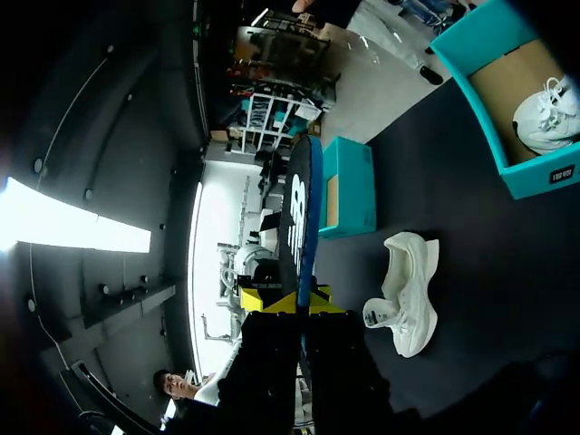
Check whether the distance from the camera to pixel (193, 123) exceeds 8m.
no
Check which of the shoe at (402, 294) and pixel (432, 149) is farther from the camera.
Looks like pixel (432, 149).
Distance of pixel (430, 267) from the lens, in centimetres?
Looks like 33.3cm.
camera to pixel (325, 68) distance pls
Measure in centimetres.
330.9cm or so.
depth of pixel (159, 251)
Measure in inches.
It's about 149.2in away.
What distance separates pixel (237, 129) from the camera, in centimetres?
363.1cm.
